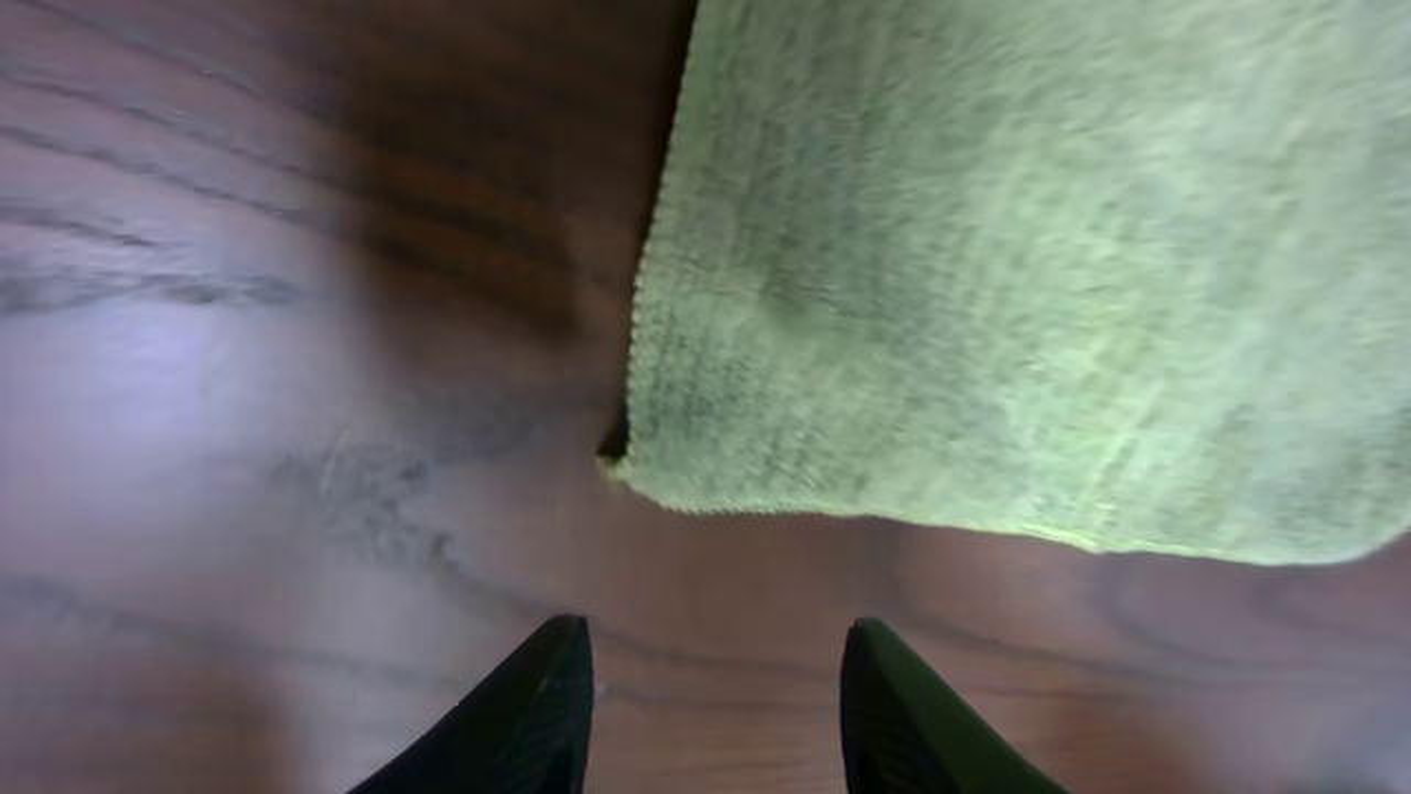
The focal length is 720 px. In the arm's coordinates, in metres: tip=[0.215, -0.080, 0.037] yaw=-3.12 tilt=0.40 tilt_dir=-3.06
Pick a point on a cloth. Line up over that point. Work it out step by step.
Cloth: at (1026, 276)
Where the gripper would land: (604, 471)
Offset right in the image: about 0.095 m
Offset up in the image: about 0.030 m
Image right, in the arm's axes = (cos(yaw), sin(yaw)) = (cos(-3.12), sin(-3.12)) = (-1.000, -0.022)
Image up, in the arm's axes = (-sin(yaw), cos(yaw)) = (0.022, -1.000)
Move = offset right * image right + offset up * image up = 0.095 * (-1.000, -0.022) + 0.030 * (0.022, -1.000) = (-0.094, -0.032) m
Goal = tip + move = (0.215, -0.080) + (-0.094, -0.032) = (0.121, -0.112) m
Length of the move = sqrt((-0.094)^2 + (-0.032)^2) = 0.099 m
Already lined up (within 0.02 m)? 0.099 >= 0.02, so no
